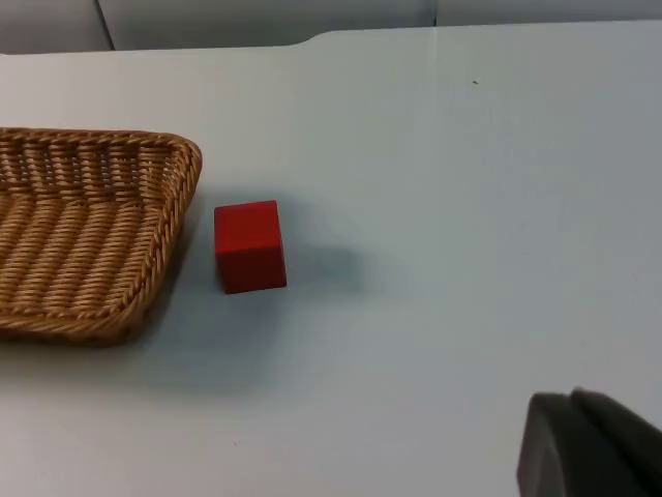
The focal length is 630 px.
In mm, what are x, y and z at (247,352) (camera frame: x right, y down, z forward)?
(-60, 63, 459)

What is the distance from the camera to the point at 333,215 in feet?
1.807

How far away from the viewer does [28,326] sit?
16.61 inches

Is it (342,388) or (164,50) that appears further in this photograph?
(164,50)

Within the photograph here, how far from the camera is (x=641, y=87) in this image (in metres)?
0.657

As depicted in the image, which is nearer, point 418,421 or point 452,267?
point 418,421

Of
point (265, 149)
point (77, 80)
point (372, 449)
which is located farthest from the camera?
point (77, 80)

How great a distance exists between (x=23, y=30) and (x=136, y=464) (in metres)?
0.641

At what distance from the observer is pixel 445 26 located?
785 mm

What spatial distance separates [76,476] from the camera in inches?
15.85

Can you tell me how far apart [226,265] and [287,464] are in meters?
0.151

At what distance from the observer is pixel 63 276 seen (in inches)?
19.51

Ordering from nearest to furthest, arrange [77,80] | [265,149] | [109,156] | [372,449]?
1. [372,449]
2. [109,156]
3. [265,149]
4. [77,80]

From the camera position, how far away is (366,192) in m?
0.569

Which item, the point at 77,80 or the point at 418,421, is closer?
the point at 418,421

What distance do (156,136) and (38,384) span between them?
21.3 cm

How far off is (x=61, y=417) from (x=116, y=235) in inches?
6.24

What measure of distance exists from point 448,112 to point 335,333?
11.68 inches

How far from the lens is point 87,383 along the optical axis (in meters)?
0.448

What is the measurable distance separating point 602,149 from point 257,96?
13.80 inches

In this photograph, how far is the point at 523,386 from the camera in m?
0.430

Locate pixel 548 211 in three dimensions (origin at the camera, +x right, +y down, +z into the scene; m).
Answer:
(0.187, -0.047, 0.541)

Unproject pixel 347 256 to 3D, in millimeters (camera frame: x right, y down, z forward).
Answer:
(14, -9, 518)
